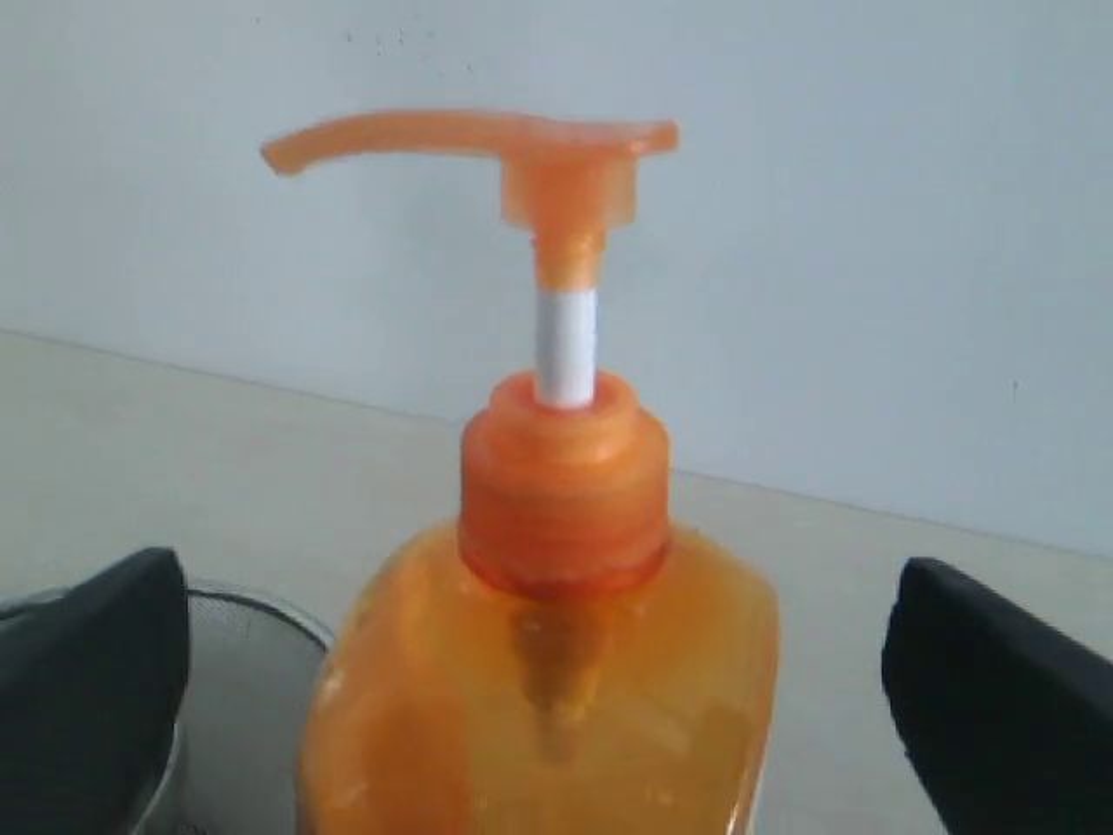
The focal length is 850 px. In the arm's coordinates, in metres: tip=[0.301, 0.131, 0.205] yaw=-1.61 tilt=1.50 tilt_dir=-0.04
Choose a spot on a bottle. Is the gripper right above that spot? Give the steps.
Bottle: pixel (566, 505)
Spot straight below the gripper: (555, 754)
Offset right in the image ≈ 0.002 m
Offset up in the image ≈ 0.015 m
Image right, in the arm's axes = (cos(yaw), sin(yaw)) = (cos(-1.61), sin(-1.61)) = (-0.039, -0.999)
Image up, in the arm's axes = (-sin(yaw), cos(yaw)) = (0.999, -0.039)
Move = offset right · image right + offset up · image up = 0.002 · (-0.039, -0.999) + 0.015 · (0.999, -0.039) = (0.015, -0.003) m
New position = tip + move = (0.301, 0.131) + (0.015, -0.003) = (0.316, 0.128) m
Length of the move = √(0.015² + (-0.003)²) = 0.015 m
Lined up (within 0.02 m)? 0.015 < 0.02, so yes
